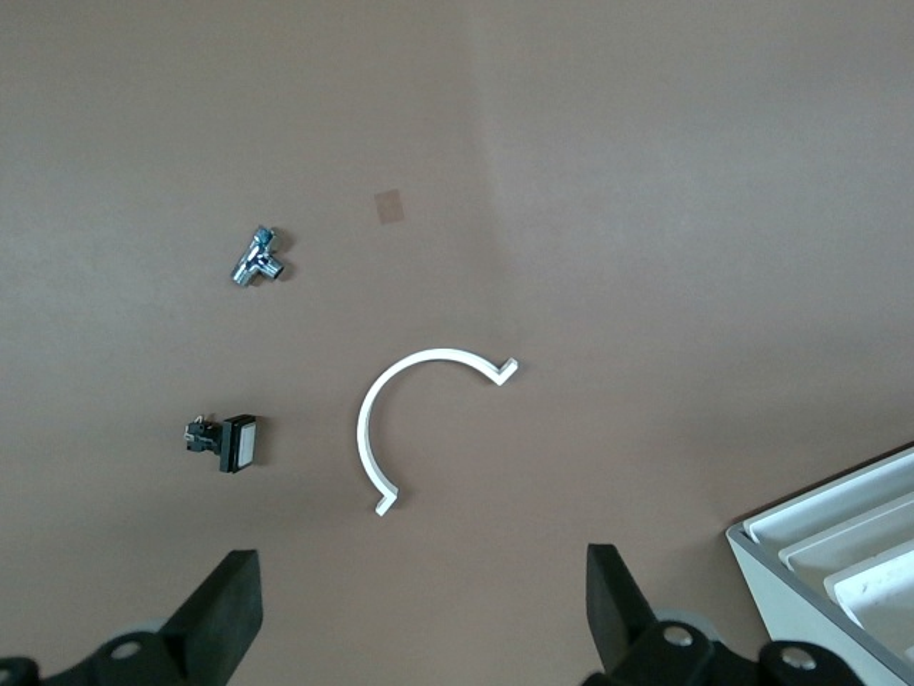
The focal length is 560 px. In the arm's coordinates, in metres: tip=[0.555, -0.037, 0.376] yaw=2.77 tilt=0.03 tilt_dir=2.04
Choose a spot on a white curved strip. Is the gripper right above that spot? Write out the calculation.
White curved strip: pixel (496, 375)
Going straight down, the gripper lands at: (442, 370)
Offset right in the picture: about 0.051 m
Offset up in the picture: about -0.003 m
Picture right, in the arm's axes = (cos(yaw), sin(yaw)) = (cos(2.77), sin(2.77)) = (-0.932, 0.363)
Picture up, in the arm's axes = (-sin(yaw), cos(yaw)) = (-0.363, -0.932)
Move = offset right * picture right + offset up * picture up = 0.051 * (-0.932, 0.363) + (-0.003) * (-0.363, -0.932) = (-0.046, 0.021) m
Target = tip + move = (0.555, -0.037) + (-0.046, 0.021) = (0.509, -0.016) m
Length of the move = sqrt((-0.046)^2 + 0.021^2) = 0.051 m
Lined up (within 0.02 m)? 0.051 >= 0.02, so no
